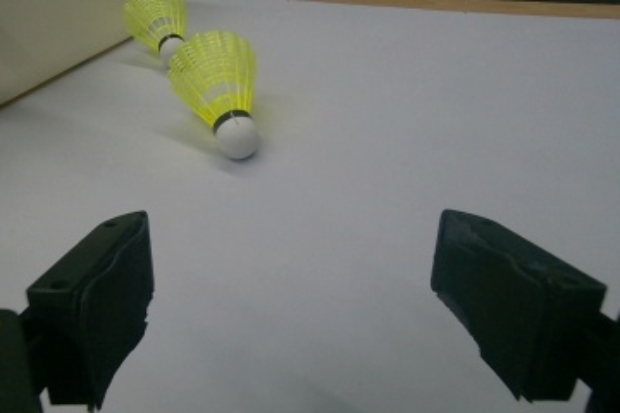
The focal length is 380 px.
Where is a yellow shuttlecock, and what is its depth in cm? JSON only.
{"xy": [212, 73], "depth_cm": 23.9}
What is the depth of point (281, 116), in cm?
27.2
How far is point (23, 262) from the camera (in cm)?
20.0
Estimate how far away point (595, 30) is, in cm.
31.2
